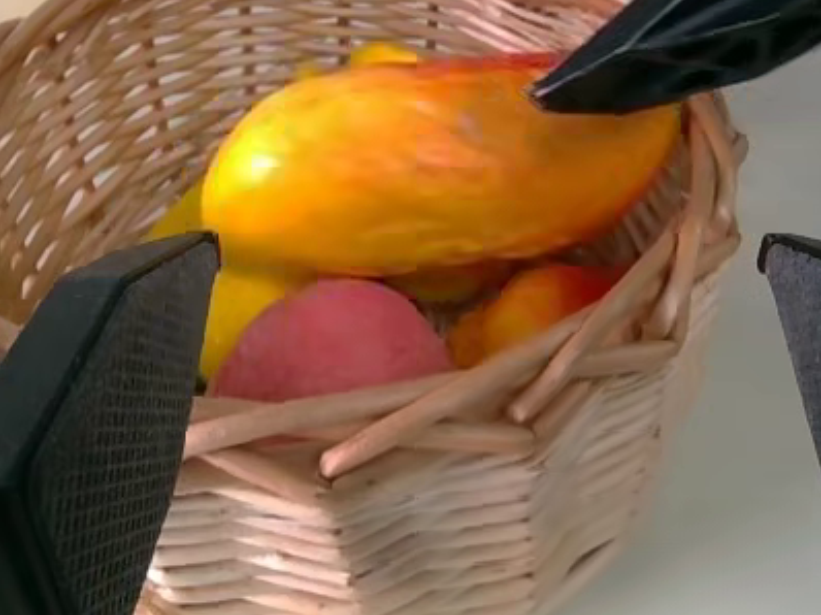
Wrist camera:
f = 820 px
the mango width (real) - 4.9 cm.
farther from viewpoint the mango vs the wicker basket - The mango.
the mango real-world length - 11.3 cm.
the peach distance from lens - 18.2 cm.
